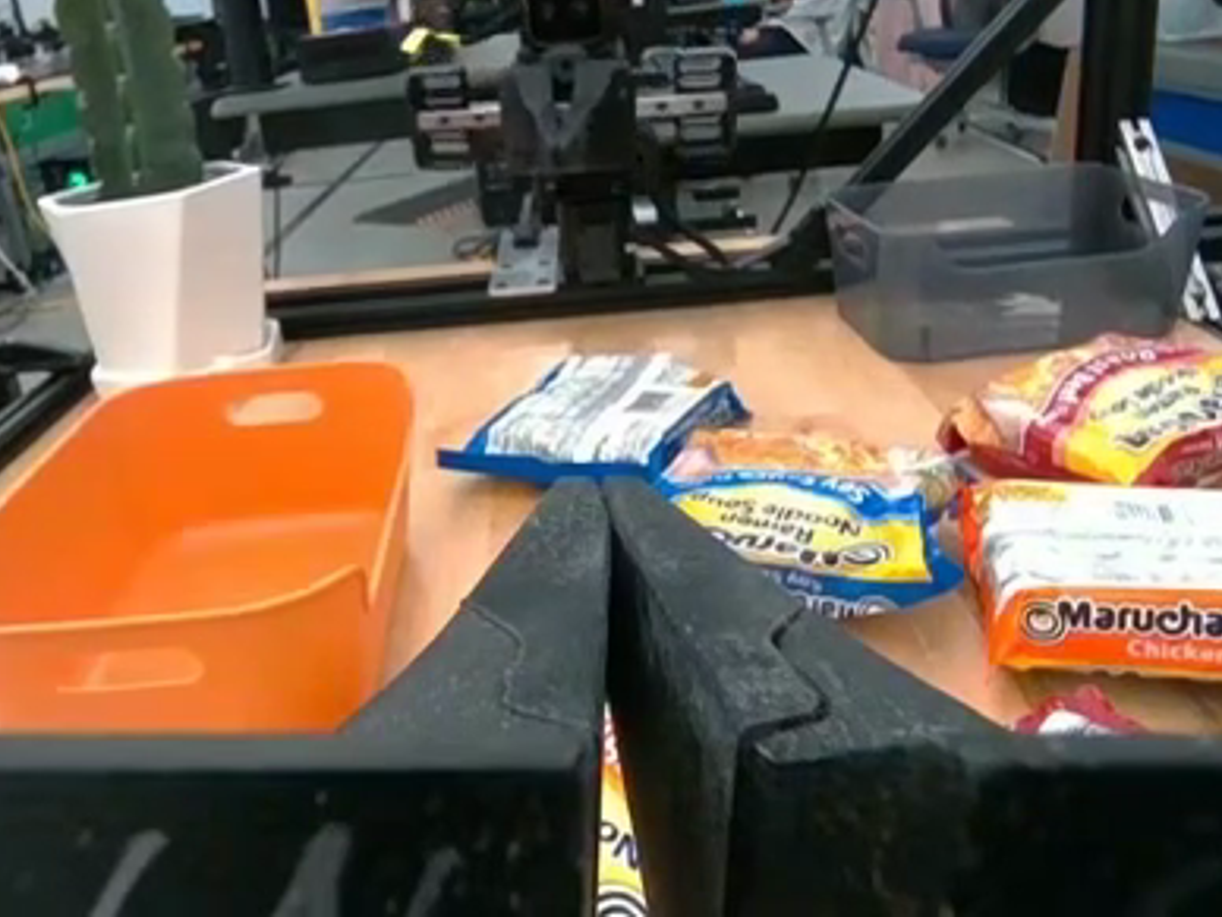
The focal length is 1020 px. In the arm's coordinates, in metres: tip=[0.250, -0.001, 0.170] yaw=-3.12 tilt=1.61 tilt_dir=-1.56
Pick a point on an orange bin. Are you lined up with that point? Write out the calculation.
Orange bin: at (199, 619)
Going straight down, the gripper lands: below the picture
Error right in the picture ≈ -0.113 m
Error up in the picture ≈ 0.156 m
Picture right, in the arm's axes = (cos(yaw), sin(yaw)) = (cos(-3.12), sin(-3.12)) = (-1.000, -0.022)
Picture up, in the arm's axes = (-sin(yaw), cos(yaw)) = (0.022, -1.000)
Move = error right · picture right + error up · picture up = -0.113 · (-1.000, -0.022) + 0.156 · (0.022, -1.000) = (0.116, -0.154) m
Target = tip + move = (0.250, -0.001) + (0.116, -0.154) = (0.366, -0.155) m
Distance to move = √(0.116² + (-0.154)²) = 0.193 m
Lined up (within 0.02 m)? 0.193 ≥ 0.02, so no
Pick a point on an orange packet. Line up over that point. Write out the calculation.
Orange packet: at (1157, 584)
Going straight down, the gripper lands: below the picture
Error right in the picture ≈ 0.176 m
Error up in the picture ≈ 0.182 m
Picture right, in the arm's axes = (cos(yaw), sin(yaw)) = (cos(-3.12), sin(-3.12)) = (-1.000, -0.022)
Picture up, in the arm's axes = (-sin(yaw), cos(yaw)) = (0.022, -1.000)
Move = error right · picture right + error up · picture up = 0.176 · (-1.000, -0.022) + 0.182 · (0.022, -1.000) = (-0.172, -0.186) m
Target = tip + move = (0.250, -0.001) + (-0.172, -0.186) = (0.078, -0.187) m
Distance to move = √((-0.172)² + (-0.186)²) = 0.253 m
Lined up to begin with (within 0.02 m)? 0.253 ≥ 0.02, so no
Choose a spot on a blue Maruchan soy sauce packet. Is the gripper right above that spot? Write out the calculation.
Blue Maruchan soy sauce packet: at (836, 534)
Going straight down, the gripper lands: below the picture
Error right in the picture ≈ 0.093 m
Error up in the picture ≈ 0.245 m
Picture right, in the arm's axes = (cos(yaw), sin(yaw)) = (cos(-3.12), sin(-3.12)) = (-1.000, -0.022)
Picture up, in the arm's axes = (-sin(yaw), cos(yaw)) = (0.022, -1.000)
Move = error right · picture right + error up · picture up = 0.093 · (-1.000, -0.022) + 0.245 · (0.022, -1.000) = (-0.088, -0.247) m
Target = tip + move = (0.250, -0.001) + (-0.088, -0.247) = (0.162, -0.248) m
Distance to move = √((-0.088)² + (-0.247)²) = 0.262 m
Lined up (within 0.02 m)? 0.262 ≥ 0.02, so no
